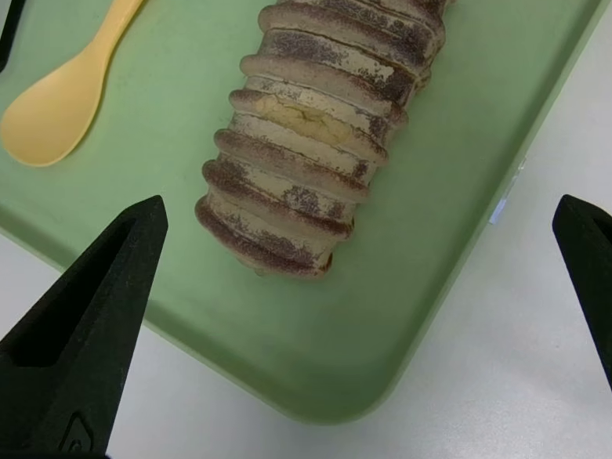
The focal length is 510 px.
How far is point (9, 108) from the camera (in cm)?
24.2
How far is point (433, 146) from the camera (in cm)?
21.3
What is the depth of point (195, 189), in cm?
23.2
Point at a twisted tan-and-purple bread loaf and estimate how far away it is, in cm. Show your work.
Pixel: (336, 71)
Edges: (241, 64), (397, 127)
Size in pixels = sqrt((397 - 241)**2 + (127 - 64)**2) = 168 px
Actual size ~ 6.4 cm
Depth = focal length * actual size / size in pixels = 510 * 6.4 / 168 = 19.4 cm
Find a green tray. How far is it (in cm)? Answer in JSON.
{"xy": [312, 341], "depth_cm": 22.0}
